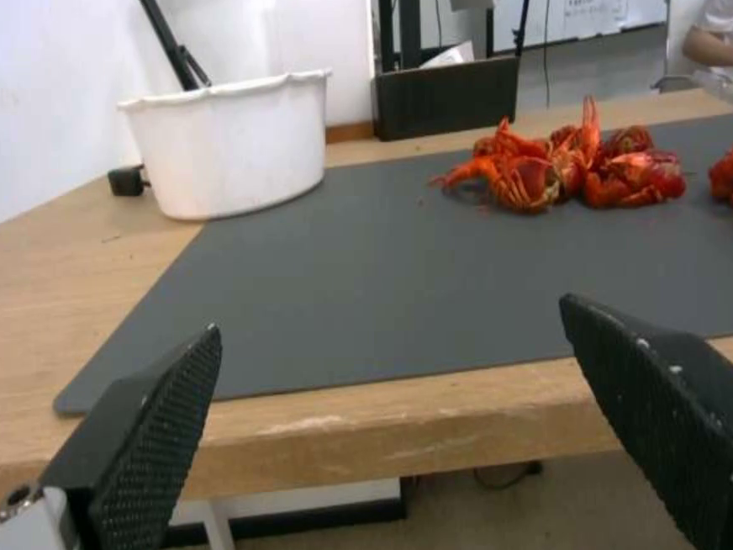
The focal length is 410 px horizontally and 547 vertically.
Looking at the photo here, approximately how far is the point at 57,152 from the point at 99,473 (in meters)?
0.847

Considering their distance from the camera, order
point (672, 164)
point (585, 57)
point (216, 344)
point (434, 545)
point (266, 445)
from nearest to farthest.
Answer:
point (216, 344) < point (266, 445) < point (672, 164) < point (434, 545) < point (585, 57)

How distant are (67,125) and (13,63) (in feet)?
0.337

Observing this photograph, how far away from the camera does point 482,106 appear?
27.19 inches

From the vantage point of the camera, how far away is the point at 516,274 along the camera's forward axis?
0.241 metres

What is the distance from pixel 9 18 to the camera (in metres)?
0.650

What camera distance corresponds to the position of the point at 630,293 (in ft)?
0.701

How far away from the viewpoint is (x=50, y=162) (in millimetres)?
714

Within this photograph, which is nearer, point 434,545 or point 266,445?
point 266,445

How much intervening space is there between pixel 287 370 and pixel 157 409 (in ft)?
0.341

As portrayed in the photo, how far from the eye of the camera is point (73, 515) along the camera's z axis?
0.200ft

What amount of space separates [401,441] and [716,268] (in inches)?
7.82

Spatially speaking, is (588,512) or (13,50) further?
(588,512)

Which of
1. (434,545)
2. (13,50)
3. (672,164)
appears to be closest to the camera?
(672,164)

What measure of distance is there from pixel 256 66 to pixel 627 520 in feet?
3.973

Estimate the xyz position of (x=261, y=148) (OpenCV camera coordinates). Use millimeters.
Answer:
(-97, -86, 372)

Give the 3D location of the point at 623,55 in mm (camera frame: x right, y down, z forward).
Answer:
(1474, -943, 2387)

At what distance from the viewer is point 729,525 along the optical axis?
0.073 meters

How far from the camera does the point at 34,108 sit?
2.258ft

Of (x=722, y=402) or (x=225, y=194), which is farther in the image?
(x=225, y=194)

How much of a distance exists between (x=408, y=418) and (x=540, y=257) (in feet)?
0.481

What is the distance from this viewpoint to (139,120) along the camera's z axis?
0.360 meters

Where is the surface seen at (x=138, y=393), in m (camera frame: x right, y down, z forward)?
(-0.046, 0.018, 0.080)
